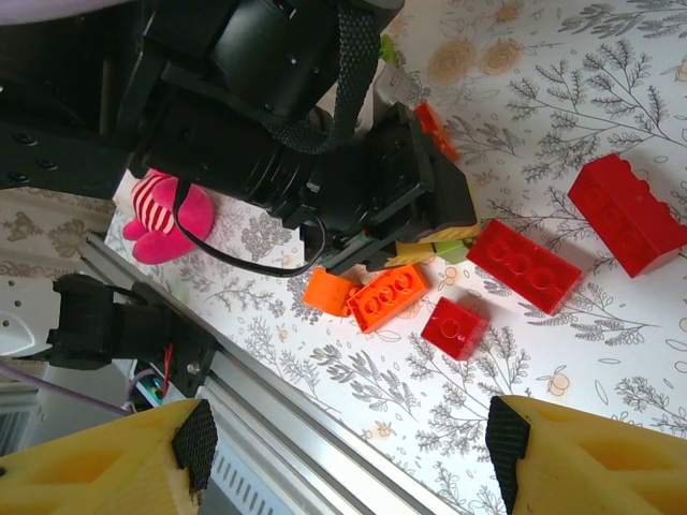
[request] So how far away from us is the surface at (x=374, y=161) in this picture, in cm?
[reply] 21.7
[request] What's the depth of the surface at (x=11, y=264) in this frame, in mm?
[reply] 639
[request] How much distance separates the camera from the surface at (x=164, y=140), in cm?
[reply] 16.1
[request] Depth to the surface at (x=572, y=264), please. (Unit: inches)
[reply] 10.3
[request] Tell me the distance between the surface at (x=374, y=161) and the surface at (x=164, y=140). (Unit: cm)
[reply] 10.2
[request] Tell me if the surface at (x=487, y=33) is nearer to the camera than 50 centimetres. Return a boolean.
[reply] true
